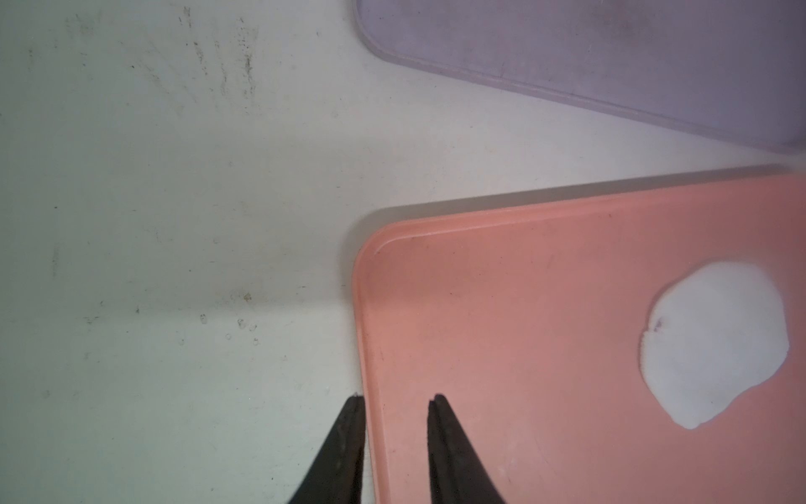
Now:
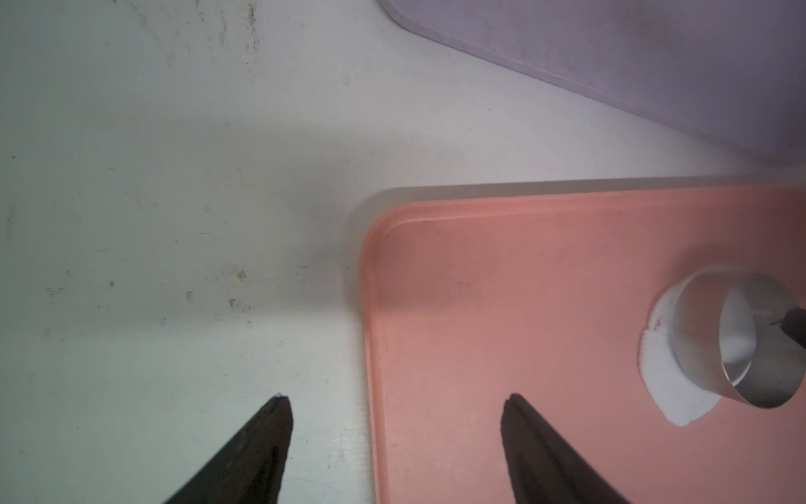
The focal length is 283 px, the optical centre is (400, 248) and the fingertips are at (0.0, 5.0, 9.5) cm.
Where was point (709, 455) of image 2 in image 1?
[723, 459]
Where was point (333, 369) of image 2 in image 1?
[333, 381]
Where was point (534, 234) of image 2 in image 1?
[523, 243]
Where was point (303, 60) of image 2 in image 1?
[295, 99]
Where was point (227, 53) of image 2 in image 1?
[228, 100]
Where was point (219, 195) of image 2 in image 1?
[225, 226]
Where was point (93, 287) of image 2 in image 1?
[122, 315]
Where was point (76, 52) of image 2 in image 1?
[101, 112]
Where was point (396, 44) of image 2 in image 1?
[380, 75]
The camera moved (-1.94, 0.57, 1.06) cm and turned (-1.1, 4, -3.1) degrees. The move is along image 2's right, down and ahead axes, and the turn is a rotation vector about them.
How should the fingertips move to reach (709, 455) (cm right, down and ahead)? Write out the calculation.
In image 1: (723, 459)
Lens distortion: small
With the camera's turn undone = (723, 459) rotated by (1.1, -4, 3.1) degrees = (667, 452)
Shift in x = 667 − 709 = -42 px
Pixels from centre = 667 − 400 = 267 px
Depth = (focal length × move right − pixels from centre × move ahead) / shift = (283 × (-1.94) − 267 × 1.06) / (-42) = (-549.02 − 283.02) / (-42) = -832.04 / (-42) = 19.8 cm
Right of the camera ≈ 21.8 cm
Down from the camera ≈ 13.7 cm
Offset = (right, down, depth) − fingertips = (21.8, 13.7, 19.8) − (0.0, 5.0, 9.5) = (21.8, 8.7, 10.3) cm
Between the fingers? no
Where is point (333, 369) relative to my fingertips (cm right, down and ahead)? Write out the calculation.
In image 1: (333, 381)
Lens distortion: small
With the camera's turn undone = (333, 381) rotated by (1.1, -4, 3.1) degrees = (305, 373)
Shift in x = 305 − 333 = -28 px
Pixels from centre = 305 − 400 = -95 px
Depth = (focal length × move right − pixels from centre × move ahead) / shift = (283 × (-1.94) − (-95) × 1.06) / (-28) = (-549.02 − (-100.7)) / (-28) = -448.32 / (-28) = 16.0 cm
Right of the camera ≈ -3.8 cm
Down from the camera ≈ 6.4 cm
Offset = (right, down, depth) − fingertips = (-3.8, 6.4, 16.0) − (0.0, 5.0, 9.5) = (-3.8, 1.4, 6.5) cm
Between the fingers? no
